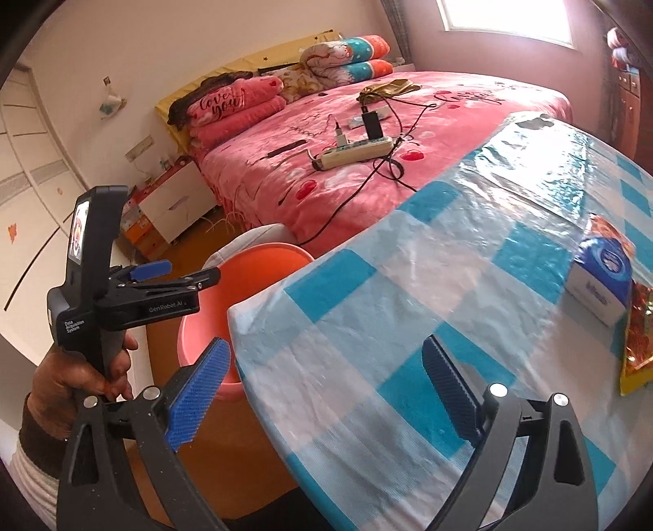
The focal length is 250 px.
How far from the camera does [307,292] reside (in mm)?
174

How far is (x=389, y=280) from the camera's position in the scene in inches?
6.32

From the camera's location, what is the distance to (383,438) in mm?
102

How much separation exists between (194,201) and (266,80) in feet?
3.210

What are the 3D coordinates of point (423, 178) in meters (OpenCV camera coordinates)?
(0.166, -0.162, 0.398)

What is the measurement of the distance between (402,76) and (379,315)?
1.998m

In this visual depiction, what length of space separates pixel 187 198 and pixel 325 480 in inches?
72.84

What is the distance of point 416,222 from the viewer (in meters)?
0.185

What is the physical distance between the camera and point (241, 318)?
0.598 ft

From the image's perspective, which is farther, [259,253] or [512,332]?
[259,253]

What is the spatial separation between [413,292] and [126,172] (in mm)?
2231

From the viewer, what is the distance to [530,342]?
4.08 inches

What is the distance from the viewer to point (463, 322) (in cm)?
12.7

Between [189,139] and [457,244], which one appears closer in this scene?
[457,244]

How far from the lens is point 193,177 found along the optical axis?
148.0cm

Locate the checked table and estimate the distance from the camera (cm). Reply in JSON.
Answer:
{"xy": [408, 327], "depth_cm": 13.7}

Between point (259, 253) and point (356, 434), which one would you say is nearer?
point (356, 434)

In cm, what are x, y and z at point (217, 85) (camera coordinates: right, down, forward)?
(-73.6, -121.8, 120.5)
